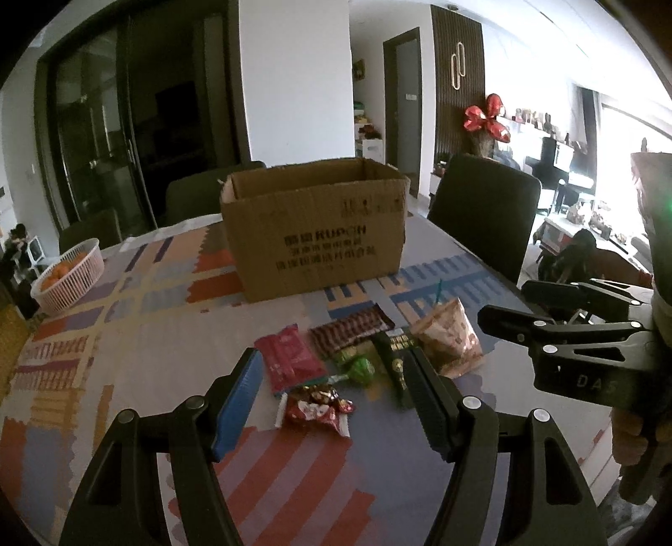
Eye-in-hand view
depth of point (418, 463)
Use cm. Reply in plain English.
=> Its depth is about 17.5 centimeters.
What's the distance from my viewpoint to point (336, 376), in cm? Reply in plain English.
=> It's roughly 24.1 centimeters from the lens.
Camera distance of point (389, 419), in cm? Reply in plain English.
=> 21.2 centimeters.
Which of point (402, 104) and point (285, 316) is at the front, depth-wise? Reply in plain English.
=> Point (285, 316), I think.
